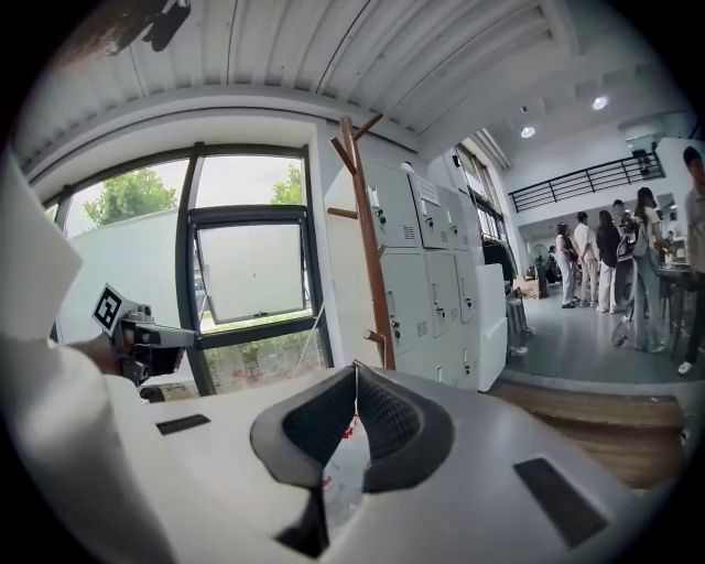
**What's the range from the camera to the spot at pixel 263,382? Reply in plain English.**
The camera is separated from the spot at pixel 263,382 by 111.5cm.

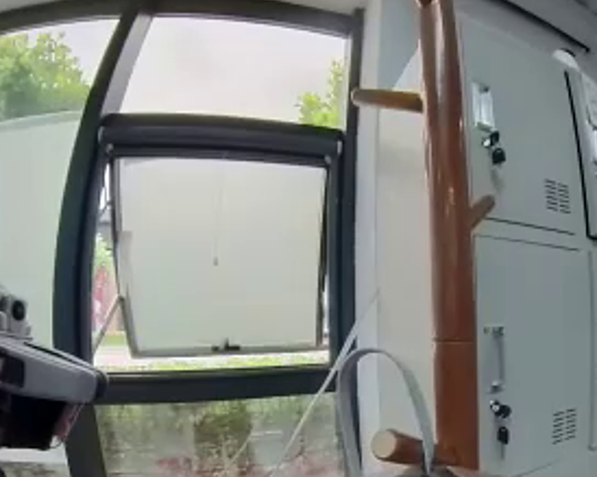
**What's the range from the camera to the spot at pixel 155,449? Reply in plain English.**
The camera is separated from the spot at pixel 155,449 by 110.0cm.

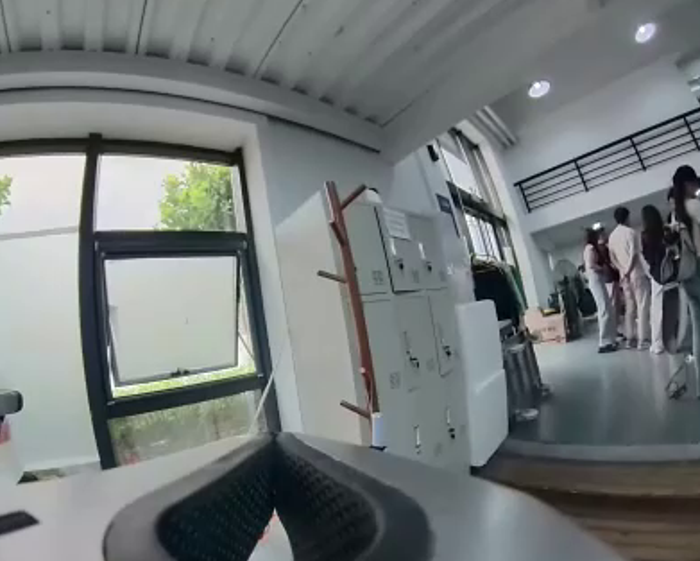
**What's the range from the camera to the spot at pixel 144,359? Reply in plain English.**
The camera is separated from the spot at pixel 144,359 by 112.7cm.

